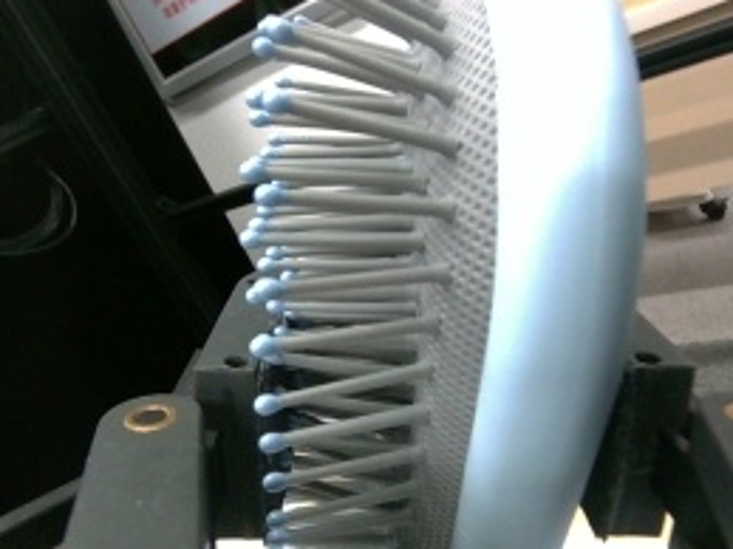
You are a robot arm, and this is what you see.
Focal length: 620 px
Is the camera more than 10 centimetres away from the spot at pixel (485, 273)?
no
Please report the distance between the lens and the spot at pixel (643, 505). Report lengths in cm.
approx. 8.2 centimetres
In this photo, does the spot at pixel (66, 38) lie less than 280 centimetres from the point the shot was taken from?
yes
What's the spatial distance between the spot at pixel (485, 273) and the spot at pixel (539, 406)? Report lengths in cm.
approx. 1.5 centimetres
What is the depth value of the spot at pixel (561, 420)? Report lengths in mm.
approx. 63 millimetres
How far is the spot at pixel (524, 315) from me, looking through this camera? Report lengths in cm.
approx. 6.2 centimetres
